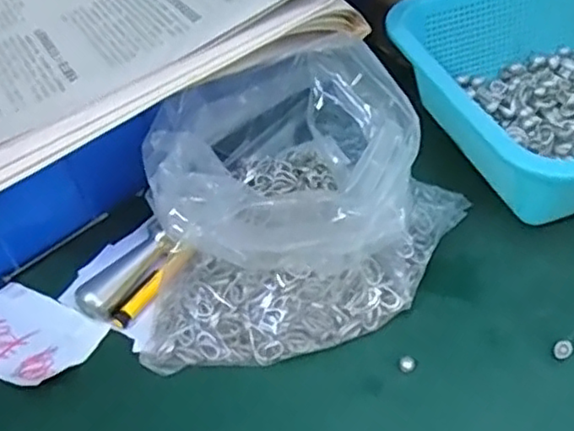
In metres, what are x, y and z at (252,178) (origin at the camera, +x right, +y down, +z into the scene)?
(-0.020, -0.021, 0.392)

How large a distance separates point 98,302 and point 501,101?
0.982 ft

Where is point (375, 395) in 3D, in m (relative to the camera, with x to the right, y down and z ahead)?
(0.044, 0.090, 0.338)

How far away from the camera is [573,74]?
0.482 meters

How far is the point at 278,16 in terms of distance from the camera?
0.371m

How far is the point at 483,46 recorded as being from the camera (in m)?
0.482

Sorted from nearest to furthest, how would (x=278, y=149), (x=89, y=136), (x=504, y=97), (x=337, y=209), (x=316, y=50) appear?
(x=337, y=209), (x=89, y=136), (x=316, y=50), (x=278, y=149), (x=504, y=97)

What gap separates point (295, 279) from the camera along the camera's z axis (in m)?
0.359

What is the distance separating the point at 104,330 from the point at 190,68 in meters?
0.152

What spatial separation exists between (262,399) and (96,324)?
0.105 metres

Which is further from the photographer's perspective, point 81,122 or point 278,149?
point 278,149

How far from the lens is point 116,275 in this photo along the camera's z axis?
1.267ft

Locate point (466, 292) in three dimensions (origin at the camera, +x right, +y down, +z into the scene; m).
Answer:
(0.099, 0.043, 0.373)

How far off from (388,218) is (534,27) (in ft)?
0.826

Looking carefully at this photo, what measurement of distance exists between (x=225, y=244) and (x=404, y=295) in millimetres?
100

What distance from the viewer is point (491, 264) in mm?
387

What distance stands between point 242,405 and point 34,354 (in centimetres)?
12.1

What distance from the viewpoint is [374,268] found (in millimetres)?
361

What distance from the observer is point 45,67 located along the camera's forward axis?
372mm

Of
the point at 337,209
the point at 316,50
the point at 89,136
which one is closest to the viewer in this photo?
the point at 337,209

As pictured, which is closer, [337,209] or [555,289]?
[337,209]

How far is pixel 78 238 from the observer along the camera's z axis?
429 mm

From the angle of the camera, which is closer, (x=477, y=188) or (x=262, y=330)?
(x=262, y=330)
